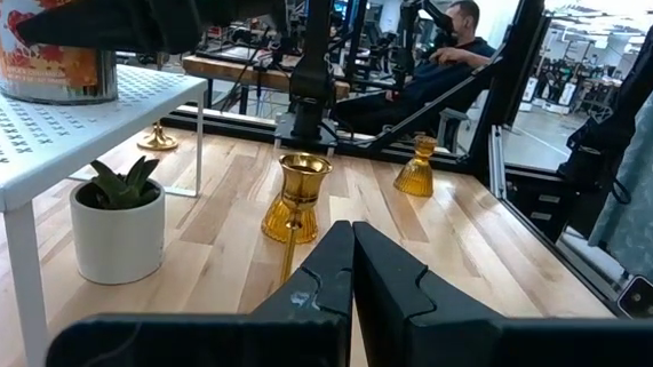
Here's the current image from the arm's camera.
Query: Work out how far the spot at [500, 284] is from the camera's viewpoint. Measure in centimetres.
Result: 43.9 cm
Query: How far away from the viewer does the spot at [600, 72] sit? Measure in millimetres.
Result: 3003 mm
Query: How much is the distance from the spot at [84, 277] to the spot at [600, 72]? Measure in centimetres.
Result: 375.6 cm
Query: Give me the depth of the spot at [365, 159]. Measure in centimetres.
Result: 77.1 cm
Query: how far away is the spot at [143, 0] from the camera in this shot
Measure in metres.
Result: 0.242 m
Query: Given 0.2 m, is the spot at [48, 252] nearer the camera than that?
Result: no
